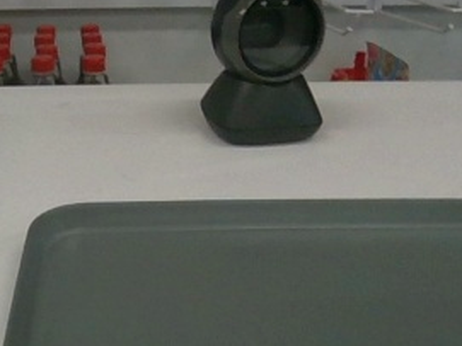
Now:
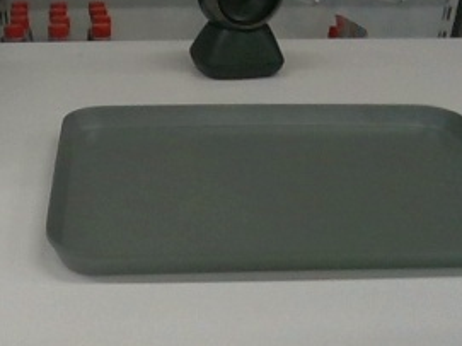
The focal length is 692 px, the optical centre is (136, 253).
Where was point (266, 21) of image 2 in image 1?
[301, 71]
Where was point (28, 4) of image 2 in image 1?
[11, 27]
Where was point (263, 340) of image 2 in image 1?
out of view
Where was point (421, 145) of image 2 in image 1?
out of view
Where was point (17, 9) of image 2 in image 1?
out of view
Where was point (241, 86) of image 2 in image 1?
[268, 155]
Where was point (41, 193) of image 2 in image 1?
out of view
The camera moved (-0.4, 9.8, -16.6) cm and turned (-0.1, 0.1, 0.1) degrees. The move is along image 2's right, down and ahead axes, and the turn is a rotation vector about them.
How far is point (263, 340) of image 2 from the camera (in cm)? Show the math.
Same point in image 1: out of view, so can't triangulate
Depth ~ 35.7 cm
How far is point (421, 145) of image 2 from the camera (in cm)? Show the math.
Same point in image 1: out of view, so can't triangulate
Depth ~ 58.6 cm
